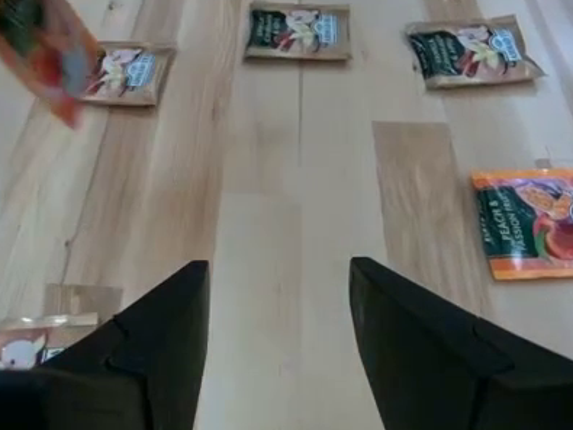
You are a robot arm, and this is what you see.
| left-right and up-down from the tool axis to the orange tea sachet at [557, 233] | 0.15 m right; 0.04 m down |
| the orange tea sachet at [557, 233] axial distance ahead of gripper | 0.12 m |
